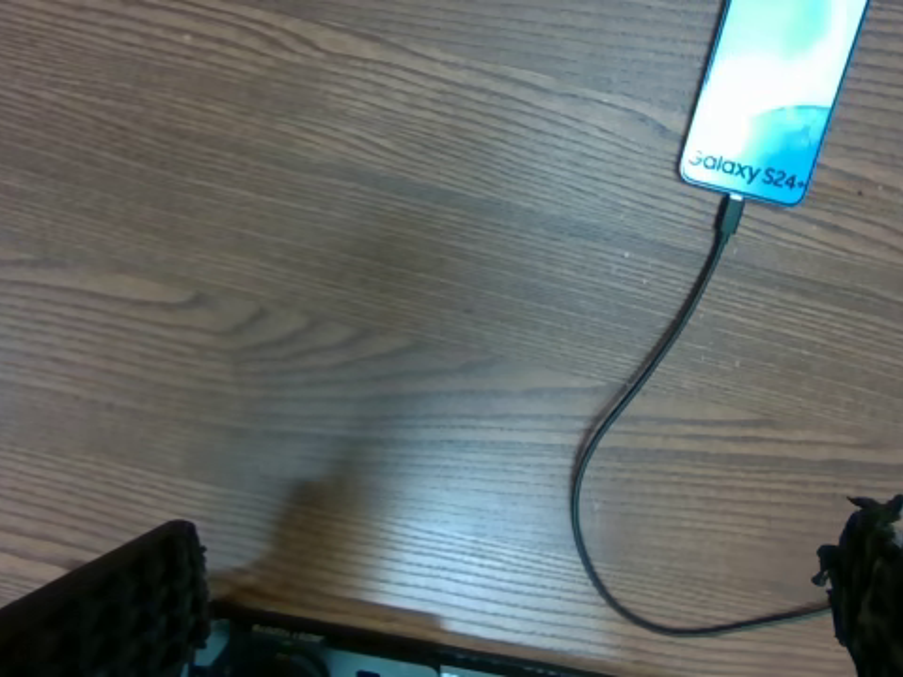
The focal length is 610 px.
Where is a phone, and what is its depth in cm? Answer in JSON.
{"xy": [787, 38], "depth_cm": 33.1}
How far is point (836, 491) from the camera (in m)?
0.400
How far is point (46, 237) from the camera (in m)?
0.353
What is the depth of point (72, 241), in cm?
35.3
